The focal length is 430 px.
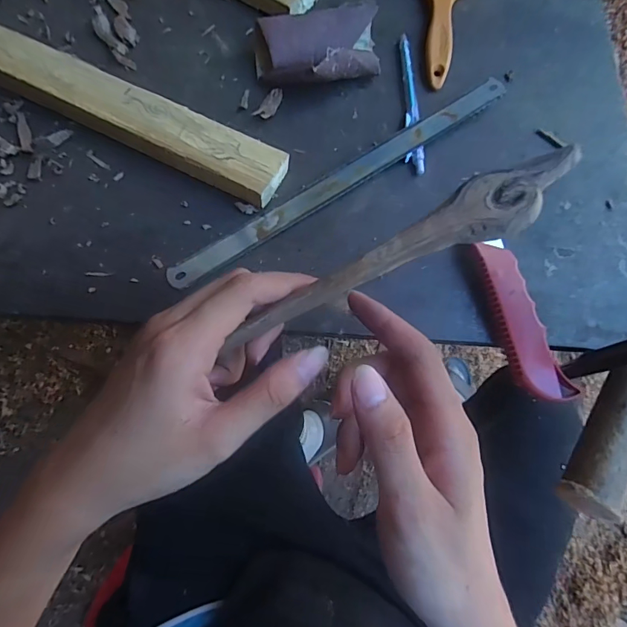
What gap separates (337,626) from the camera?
356 millimetres

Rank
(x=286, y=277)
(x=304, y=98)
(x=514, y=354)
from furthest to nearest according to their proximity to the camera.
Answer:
(x=304, y=98), (x=514, y=354), (x=286, y=277)

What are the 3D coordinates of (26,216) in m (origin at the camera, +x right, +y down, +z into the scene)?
(-0.212, -0.071, 0.317)

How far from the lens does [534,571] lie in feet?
1.407

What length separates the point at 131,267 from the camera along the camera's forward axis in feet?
0.998

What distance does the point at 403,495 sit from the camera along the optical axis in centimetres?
18.8

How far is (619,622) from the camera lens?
0.907m

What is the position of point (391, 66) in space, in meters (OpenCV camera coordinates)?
(0.069, -0.218, 0.380)

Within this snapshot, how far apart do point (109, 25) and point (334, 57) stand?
20.3cm

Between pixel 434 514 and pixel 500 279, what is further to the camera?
pixel 500 279

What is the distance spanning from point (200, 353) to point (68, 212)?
0.656 ft

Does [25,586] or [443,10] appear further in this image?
[443,10]

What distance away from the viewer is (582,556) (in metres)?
0.957

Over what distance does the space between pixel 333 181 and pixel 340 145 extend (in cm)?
4.1

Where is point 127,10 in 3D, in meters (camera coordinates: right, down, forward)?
(-0.166, -0.270, 0.385)

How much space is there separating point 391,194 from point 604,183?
177mm

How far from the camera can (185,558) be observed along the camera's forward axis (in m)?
0.400

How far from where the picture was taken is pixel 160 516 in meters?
0.407

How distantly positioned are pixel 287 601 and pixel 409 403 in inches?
9.50

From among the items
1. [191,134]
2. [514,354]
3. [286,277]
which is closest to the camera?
[286,277]

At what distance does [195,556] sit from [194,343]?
0.990 feet

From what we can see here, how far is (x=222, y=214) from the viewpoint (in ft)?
1.052

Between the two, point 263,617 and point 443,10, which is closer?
point 263,617
